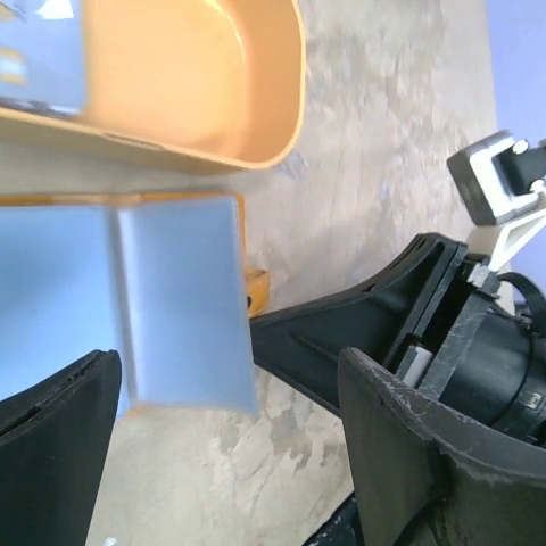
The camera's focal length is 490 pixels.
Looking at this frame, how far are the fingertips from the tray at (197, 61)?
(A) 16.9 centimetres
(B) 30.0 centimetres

A

